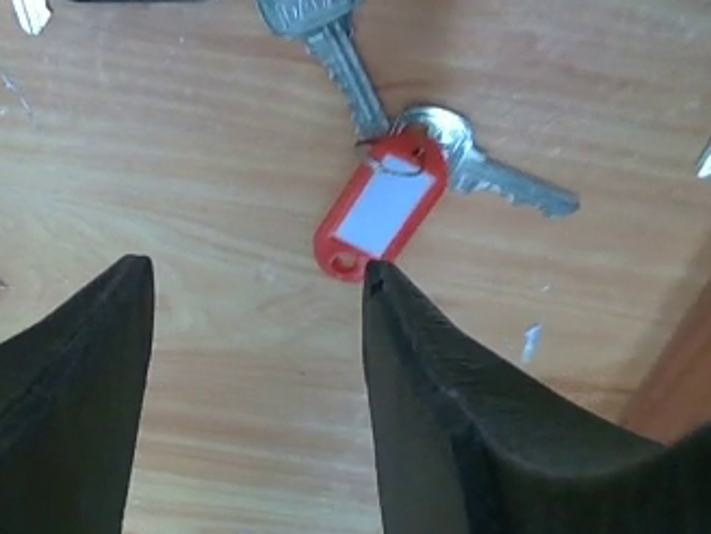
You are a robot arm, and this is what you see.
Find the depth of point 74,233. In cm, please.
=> Somewhere near 23.5 cm.
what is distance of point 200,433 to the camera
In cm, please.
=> 27.5 cm or so.
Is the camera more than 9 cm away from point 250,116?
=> yes
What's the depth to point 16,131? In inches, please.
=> Close to 8.6 in.
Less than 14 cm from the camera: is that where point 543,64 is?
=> no
